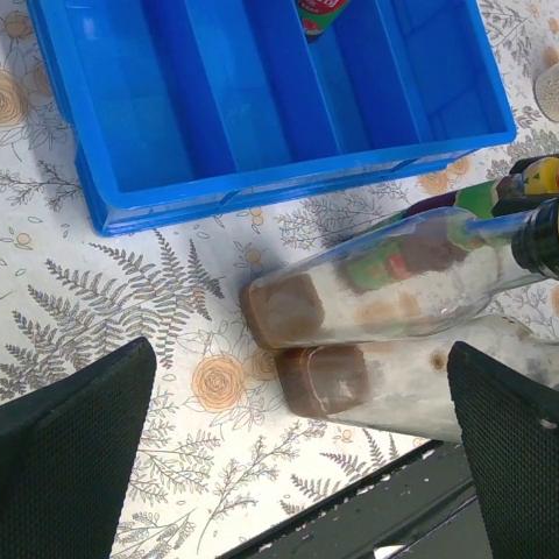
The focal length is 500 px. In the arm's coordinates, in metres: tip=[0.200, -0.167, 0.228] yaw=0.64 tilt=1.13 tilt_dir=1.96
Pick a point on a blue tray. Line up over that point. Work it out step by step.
Blue tray: pixel (291, 98)
Where the gripper would land: (153, 368)
Offset right in the image ≈ 0.086 m
Offset up in the image ≈ 0.211 m
Image right, in the arm's axes = (cos(yaw), sin(yaw)) = (cos(0.64), sin(0.64)) = (0.802, 0.597)
Image up, in the arm's axes = (-sin(yaw), cos(yaw)) = (-0.597, 0.802)
Move = offset right * image right + offset up * image up = 0.086 * (0.802, 0.597) + 0.211 * (-0.597, 0.802) = (-0.057, 0.221) m
Goal = tip + move = (0.200, -0.167) + (-0.057, 0.221) = (0.143, 0.054) m
Distance to move = sqrt((-0.057)^2 + 0.221^2) = 0.228 m
Lined up to begin with (within 0.02 m)? 0.228 >= 0.02, so no
